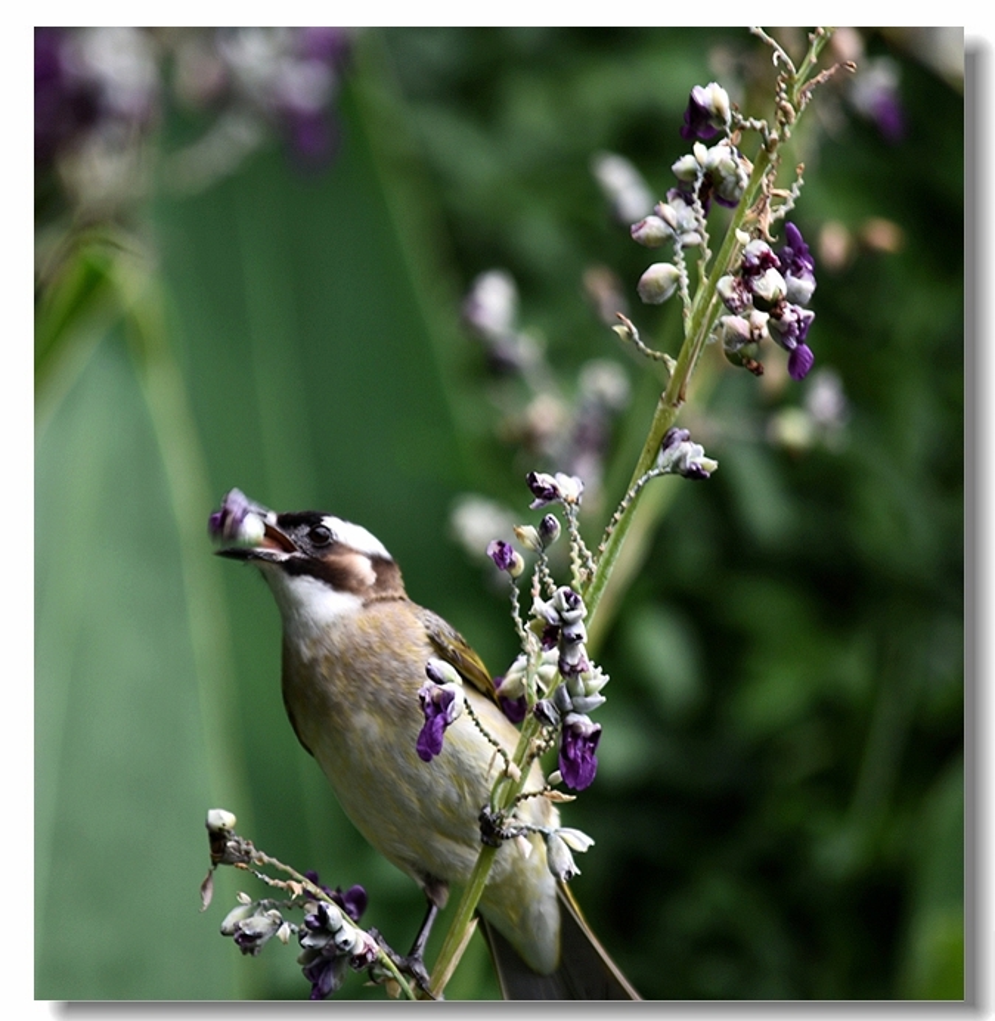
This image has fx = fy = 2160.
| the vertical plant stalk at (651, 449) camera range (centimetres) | 44.7 |
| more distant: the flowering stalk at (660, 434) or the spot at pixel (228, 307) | spot at pixel (228, 307) |
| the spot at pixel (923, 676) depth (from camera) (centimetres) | 76.7 |
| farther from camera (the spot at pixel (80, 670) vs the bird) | spot at pixel (80, 670) |
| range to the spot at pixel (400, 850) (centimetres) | 55.8 |
